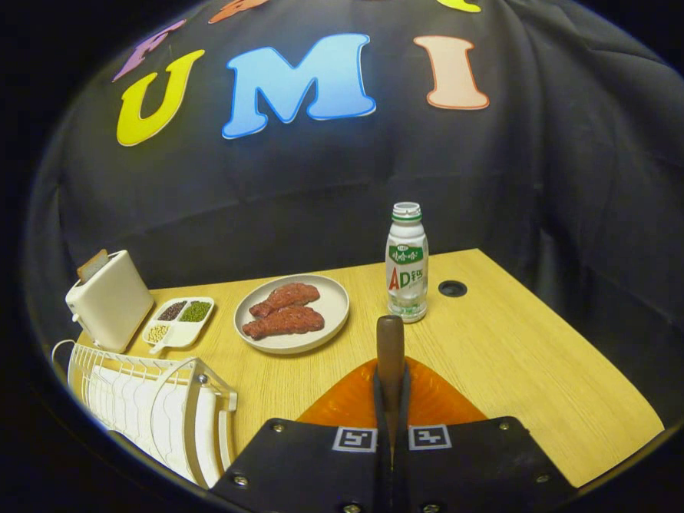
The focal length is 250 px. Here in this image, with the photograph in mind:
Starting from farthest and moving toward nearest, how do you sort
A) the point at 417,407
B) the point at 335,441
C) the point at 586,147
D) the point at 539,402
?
the point at 586,147
the point at 539,402
the point at 417,407
the point at 335,441

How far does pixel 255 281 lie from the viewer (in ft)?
1.88

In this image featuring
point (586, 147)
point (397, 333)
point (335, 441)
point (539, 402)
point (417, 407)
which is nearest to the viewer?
point (335, 441)

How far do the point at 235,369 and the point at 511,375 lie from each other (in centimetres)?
36.9

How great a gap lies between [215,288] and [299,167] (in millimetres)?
381

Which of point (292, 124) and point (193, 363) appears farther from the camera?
point (292, 124)

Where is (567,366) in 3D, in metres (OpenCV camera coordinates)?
(0.272, 0.163, 0.188)

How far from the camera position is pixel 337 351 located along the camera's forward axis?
1.069 feet

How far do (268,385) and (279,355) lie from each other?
63mm

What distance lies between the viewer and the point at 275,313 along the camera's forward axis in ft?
1.32

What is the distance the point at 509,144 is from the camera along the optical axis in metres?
0.49

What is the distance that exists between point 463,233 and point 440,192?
146 millimetres

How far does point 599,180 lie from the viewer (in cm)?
34.8

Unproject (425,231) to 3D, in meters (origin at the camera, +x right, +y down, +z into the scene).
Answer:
(0.204, -0.072, 0.592)

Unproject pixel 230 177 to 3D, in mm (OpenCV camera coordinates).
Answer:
(-266, -206, 518)

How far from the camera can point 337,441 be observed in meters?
0.06

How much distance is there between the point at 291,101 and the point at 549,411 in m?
0.74

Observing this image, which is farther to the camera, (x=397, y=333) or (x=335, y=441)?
(x=397, y=333)

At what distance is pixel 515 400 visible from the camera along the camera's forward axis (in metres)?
0.18

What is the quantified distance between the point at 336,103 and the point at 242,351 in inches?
22.58

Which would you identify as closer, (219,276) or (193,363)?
(193,363)

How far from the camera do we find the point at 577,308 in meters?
0.48

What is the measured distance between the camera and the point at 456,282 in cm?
45.0
